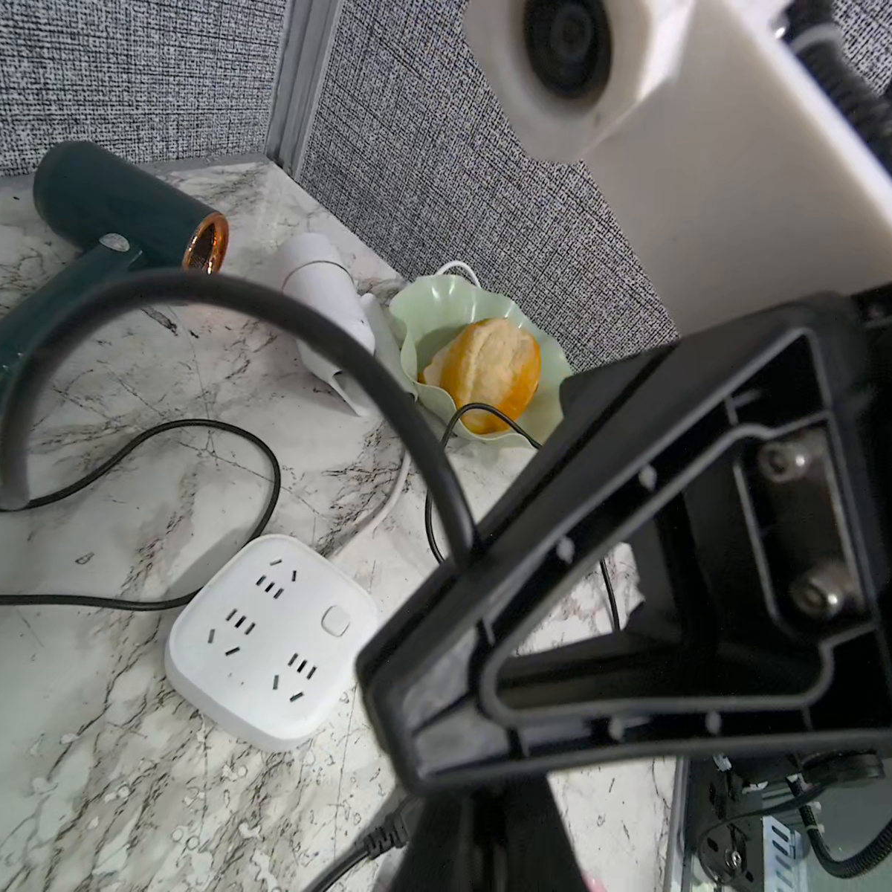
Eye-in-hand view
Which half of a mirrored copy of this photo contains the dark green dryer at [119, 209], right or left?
Right

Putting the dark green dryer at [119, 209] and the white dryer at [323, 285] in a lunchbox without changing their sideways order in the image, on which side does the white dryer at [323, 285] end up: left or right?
Right

